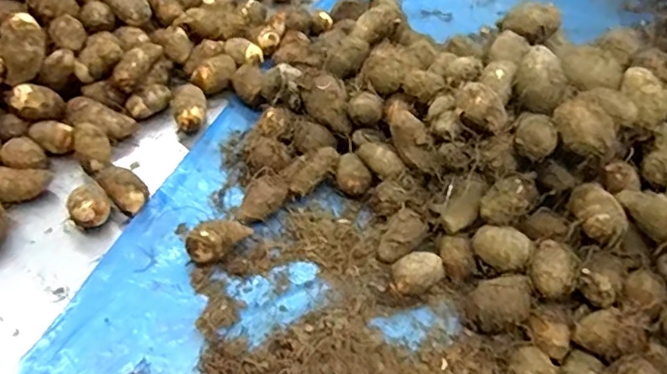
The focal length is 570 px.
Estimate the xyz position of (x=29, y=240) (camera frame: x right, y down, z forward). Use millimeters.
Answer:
(-276, 48, 511)

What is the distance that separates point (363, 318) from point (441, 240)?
10.2cm

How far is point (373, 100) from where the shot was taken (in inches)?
22.01

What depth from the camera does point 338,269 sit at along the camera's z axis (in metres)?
0.516

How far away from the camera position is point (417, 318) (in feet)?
1.643

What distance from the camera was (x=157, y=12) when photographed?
661 millimetres

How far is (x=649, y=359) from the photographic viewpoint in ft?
1.450

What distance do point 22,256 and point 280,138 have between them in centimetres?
26.2

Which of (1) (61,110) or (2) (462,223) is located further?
(1) (61,110)

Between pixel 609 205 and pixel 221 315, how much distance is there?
0.329 meters

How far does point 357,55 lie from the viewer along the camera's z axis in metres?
0.618

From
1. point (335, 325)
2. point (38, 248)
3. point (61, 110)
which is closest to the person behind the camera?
point (335, 325)

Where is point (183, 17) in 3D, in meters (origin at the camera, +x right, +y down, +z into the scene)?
(-0.174, -0.197, 0.654)

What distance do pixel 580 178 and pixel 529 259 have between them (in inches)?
3.35

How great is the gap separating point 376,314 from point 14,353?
296 mm

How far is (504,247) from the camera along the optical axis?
488 mm

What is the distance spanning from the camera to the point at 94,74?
59.5cm

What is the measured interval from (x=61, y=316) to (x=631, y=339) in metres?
0.448

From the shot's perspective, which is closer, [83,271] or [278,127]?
[83,271]

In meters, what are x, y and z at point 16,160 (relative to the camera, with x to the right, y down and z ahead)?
(-0.305, -0.025, 0.539)

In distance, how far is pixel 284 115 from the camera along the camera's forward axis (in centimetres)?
59.0

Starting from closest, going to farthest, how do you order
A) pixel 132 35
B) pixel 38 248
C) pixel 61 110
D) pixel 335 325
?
1. pixel 335 325
2. pixel 38 248
3. pixel 61 110
4. pixel 132 35

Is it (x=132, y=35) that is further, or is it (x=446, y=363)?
(x=132, y=35)
